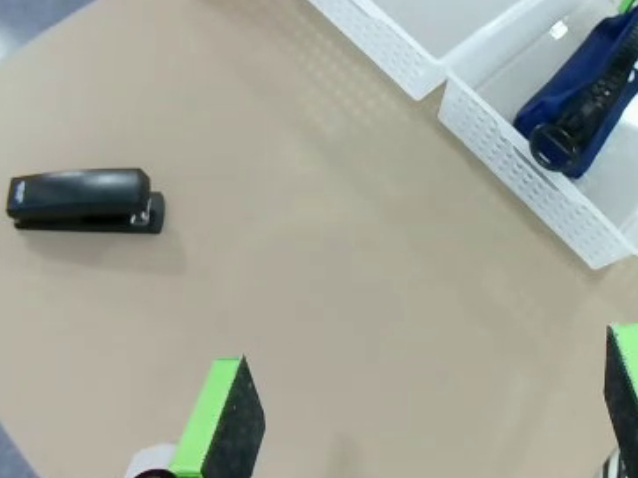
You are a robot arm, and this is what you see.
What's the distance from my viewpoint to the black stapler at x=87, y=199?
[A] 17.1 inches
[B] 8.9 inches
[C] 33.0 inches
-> A
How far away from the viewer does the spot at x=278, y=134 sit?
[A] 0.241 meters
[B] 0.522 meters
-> B
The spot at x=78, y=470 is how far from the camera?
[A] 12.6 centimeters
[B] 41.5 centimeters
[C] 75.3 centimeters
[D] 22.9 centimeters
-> B
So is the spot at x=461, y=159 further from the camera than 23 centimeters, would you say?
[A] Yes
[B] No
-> A
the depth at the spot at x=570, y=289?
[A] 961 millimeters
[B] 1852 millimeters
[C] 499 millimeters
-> C
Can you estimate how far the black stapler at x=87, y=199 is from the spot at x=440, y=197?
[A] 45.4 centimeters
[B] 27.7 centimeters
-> B
